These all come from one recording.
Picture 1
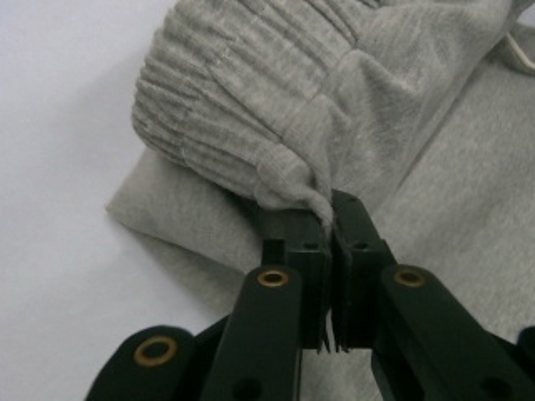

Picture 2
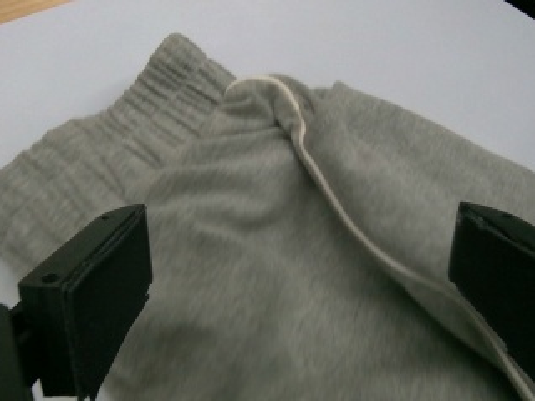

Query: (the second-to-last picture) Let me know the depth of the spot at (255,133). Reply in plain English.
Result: Measured from the camera, the spot at (255,133) is 9.4 centimetres away.
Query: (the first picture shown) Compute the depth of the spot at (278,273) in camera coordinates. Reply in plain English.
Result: Judging by eye, the spot at (278,273) is 7.4 centimetres from the camera.
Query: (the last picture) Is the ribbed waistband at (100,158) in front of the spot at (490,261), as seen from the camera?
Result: No.
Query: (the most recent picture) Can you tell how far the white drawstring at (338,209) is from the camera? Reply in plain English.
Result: The camera is separated from the white drawstring at (338,209) by 18.3 centimetres.
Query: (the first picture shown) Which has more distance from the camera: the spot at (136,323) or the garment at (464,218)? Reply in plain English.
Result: Between the spot at (136,323) and the garment at (464,218), the one that lies farther from the camera is the garment at (464,218).
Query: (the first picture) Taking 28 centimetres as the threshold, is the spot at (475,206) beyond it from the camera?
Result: No.
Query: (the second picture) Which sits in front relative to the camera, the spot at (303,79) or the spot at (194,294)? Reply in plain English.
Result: In the comparison between the spot at (303,79) and the spot at (194,294), the closer to the camera is the spot at (194,294).
